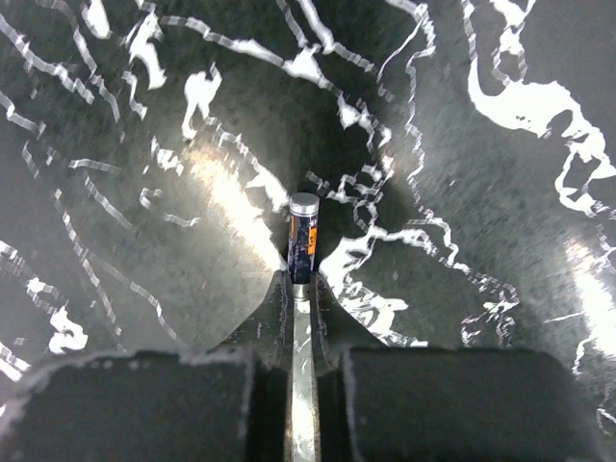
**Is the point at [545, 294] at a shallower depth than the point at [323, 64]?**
Nope.

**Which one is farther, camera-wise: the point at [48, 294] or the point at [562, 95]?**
The point at [48, 294].

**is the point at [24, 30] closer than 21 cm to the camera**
Yep.

